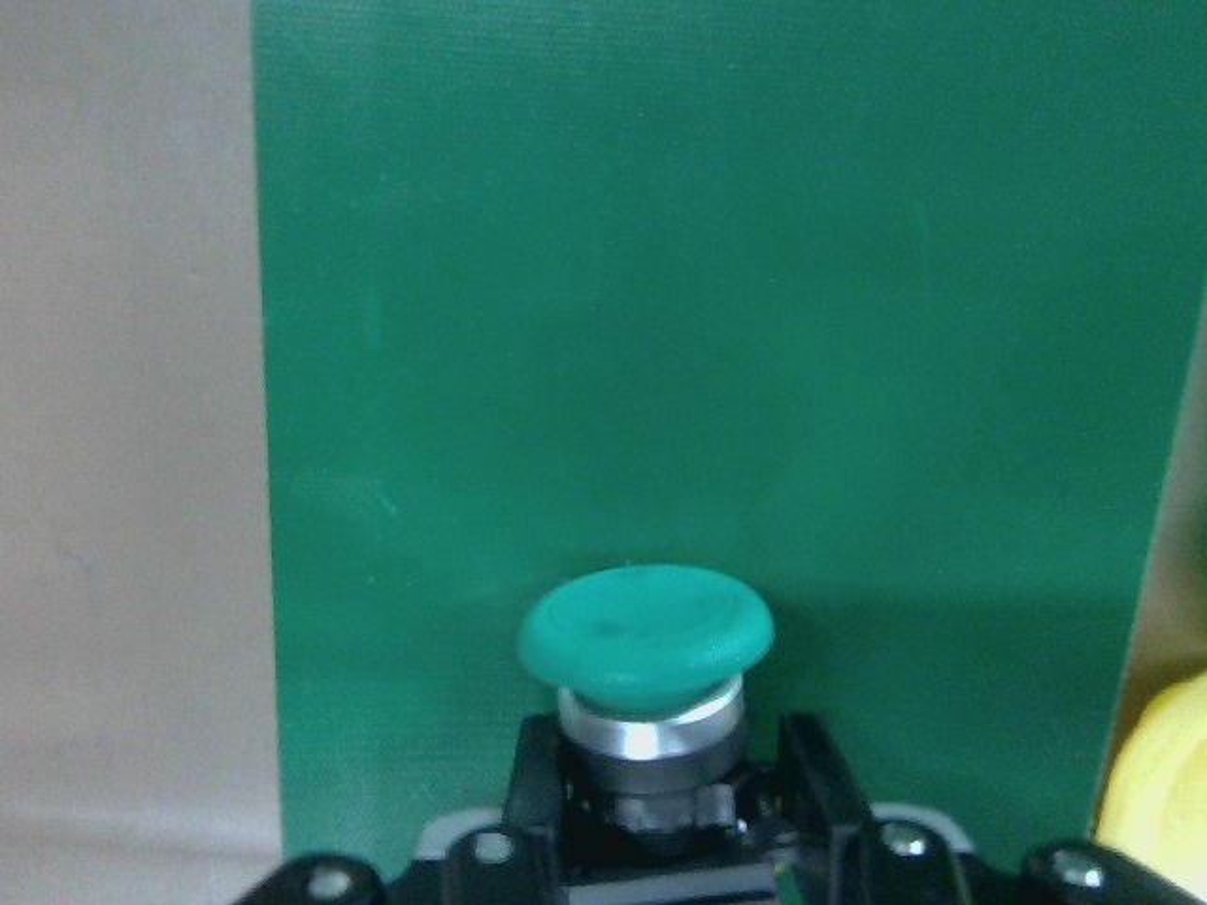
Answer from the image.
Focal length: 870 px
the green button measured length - 4 cm.
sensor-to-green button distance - 13 cm.
